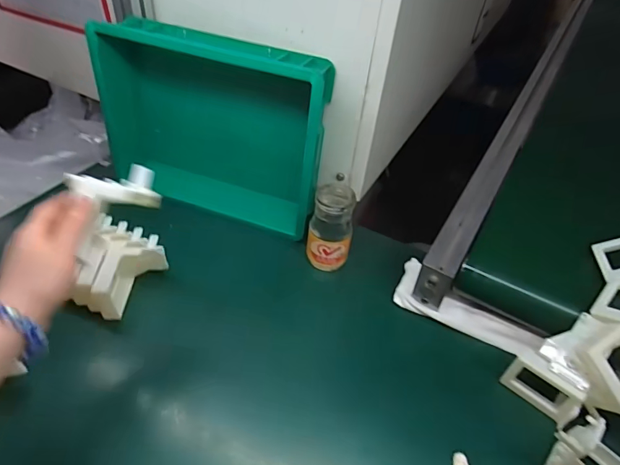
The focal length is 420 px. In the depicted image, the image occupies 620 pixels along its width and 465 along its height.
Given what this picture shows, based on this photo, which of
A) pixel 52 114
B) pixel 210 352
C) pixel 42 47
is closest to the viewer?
pixel 210 352

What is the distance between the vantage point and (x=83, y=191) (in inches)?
15.16

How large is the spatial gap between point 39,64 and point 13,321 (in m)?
0.752

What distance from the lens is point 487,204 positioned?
0.598 metres

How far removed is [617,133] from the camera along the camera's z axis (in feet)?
2.485

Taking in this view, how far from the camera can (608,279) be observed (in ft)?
1.594

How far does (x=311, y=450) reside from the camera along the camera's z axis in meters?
0.520

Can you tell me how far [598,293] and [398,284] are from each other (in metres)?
0.235

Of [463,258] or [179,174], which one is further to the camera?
[179,174]

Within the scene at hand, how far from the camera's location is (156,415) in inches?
19.52

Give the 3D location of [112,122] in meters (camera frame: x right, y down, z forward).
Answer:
(-0.302, -0.169, 0.649)

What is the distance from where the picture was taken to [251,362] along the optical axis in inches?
22.03

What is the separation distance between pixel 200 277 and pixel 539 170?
0.740m

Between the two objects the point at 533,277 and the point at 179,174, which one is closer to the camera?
the point at 533,277

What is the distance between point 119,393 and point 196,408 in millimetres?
91

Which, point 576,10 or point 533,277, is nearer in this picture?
point 533,277

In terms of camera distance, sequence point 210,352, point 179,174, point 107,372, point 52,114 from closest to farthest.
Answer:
point 107,372
point 210,352
point 179,174
point 52,114

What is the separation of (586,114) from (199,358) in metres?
0.847

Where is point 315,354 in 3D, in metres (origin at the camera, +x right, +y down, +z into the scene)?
(0.008, 0.165, 0.574)

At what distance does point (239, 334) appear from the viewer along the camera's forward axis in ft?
1.865

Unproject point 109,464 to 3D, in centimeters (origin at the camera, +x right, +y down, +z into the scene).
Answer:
(-21.1, 24.5, 44.7)

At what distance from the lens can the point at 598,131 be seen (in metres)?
0.794

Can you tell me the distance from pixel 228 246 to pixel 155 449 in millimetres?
260
